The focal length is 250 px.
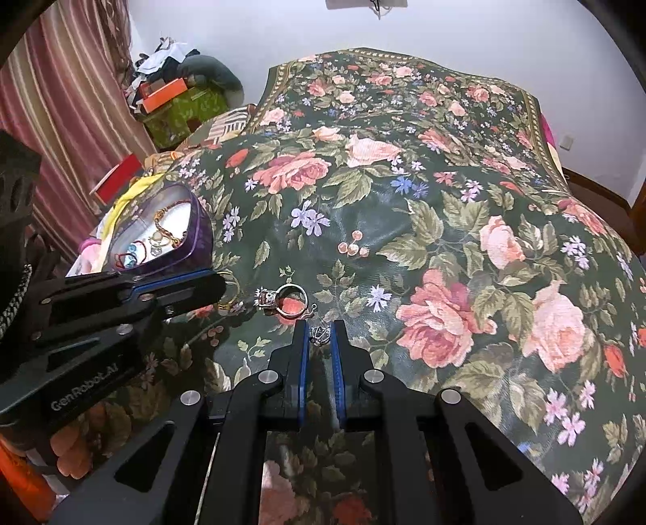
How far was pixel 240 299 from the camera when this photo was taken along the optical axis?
0.538ft

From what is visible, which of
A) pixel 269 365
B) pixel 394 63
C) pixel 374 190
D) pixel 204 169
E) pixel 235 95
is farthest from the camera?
pixel 235 95

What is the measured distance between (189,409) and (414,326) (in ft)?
0.383

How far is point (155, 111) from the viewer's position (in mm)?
1076

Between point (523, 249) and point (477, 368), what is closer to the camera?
point (477, 368)

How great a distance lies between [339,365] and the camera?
3.33 inches

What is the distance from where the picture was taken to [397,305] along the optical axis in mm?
139

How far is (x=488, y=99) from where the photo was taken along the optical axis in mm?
390

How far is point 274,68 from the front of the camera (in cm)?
50.3

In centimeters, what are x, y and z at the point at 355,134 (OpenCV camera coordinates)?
(4.1, -13.4, 22.4)

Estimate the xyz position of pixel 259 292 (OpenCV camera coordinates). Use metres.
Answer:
(-0.037, 0.017, 0.164)

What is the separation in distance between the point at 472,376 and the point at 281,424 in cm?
9.0

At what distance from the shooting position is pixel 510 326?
9.6 centimetres

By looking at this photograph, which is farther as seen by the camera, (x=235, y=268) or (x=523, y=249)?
(x=235, y=268)

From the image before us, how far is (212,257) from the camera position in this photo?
0.189 m

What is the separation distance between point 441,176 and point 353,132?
0.371ft

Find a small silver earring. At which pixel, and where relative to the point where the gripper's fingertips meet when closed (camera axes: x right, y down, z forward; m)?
[320,334], offset (0.002, 0.003, 0.013)

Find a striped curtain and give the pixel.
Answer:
(69, 101)

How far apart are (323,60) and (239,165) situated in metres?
0.534
